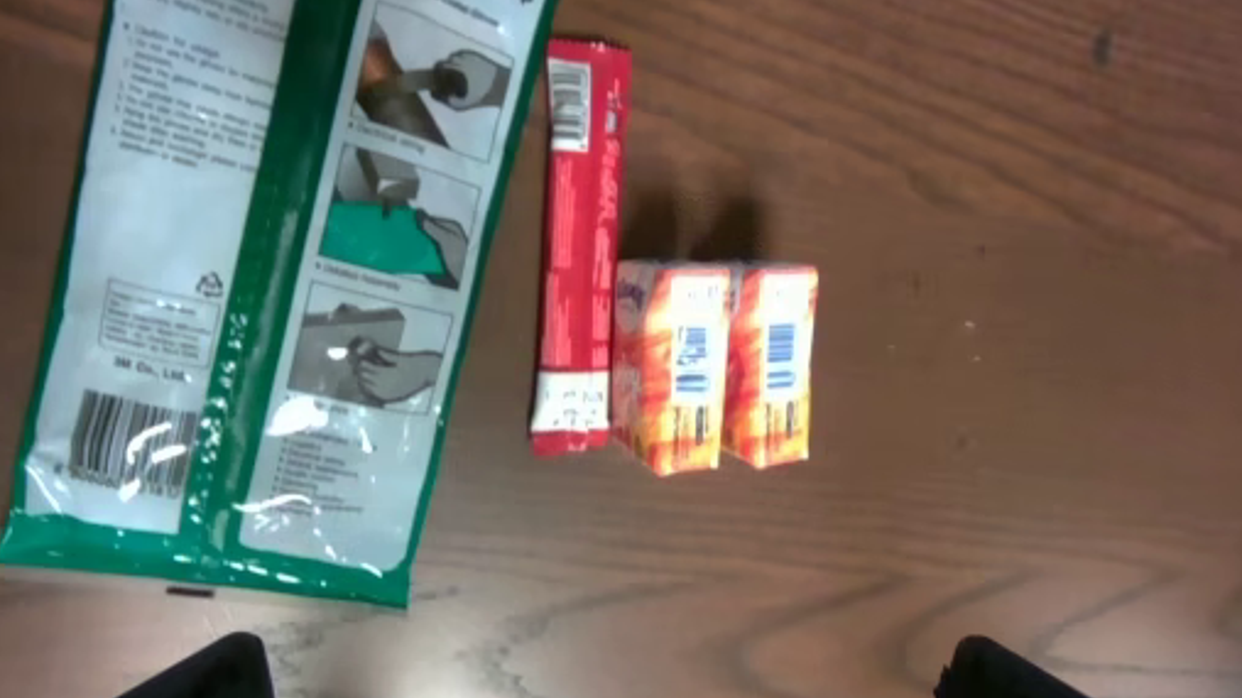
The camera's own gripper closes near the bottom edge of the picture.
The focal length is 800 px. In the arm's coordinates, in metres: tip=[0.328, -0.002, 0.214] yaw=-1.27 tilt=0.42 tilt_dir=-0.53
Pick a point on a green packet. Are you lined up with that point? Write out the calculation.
Green packet: at (312, 86)
Going straight down, the gripper lands at: (416, 393)
Gap right in the picture: about -0.031 m
Gap up in the picture: about 0.104 m
Picture right, in the arm's axes = (cos(yaw), sin(yaw)) = (cos(-1.27), sin(-1.27)) = (0.296, -0.955)
Picture up, in the arm's axes = (-sin(yaw), cos(yaw)) = (0.955, 0.296)
Move = gap right * picture right + gap up * picture up = -0.031 * (0.296, -0.955) + 0.104 * (0.955, 0.296) = (0.090, 0.060) m
Target = tip + move = (0.328, -0.002) + (0.090, 0.060) = (0.418, 0.058) m
Length of the move = sqrt(0.090^2 + 0.060^2) = 0.108 m
Lined up (within 0.02 m)? 0.108 >= 0.02, so no
